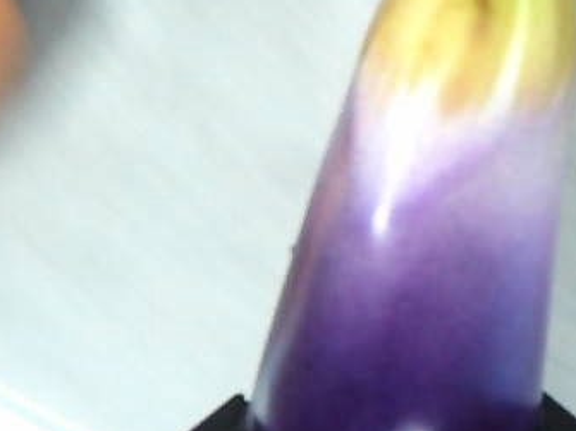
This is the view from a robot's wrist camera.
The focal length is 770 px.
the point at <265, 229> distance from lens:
20 centimeters
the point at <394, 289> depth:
8 centimeters
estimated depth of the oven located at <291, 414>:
Can't see any oven
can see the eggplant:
Yes
